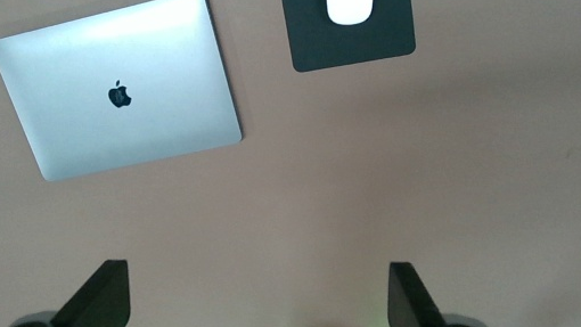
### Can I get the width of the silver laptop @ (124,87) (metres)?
0.211 m.

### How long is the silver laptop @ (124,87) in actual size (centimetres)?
30.5 cm.

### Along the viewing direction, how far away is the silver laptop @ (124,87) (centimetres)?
60.5 cm.

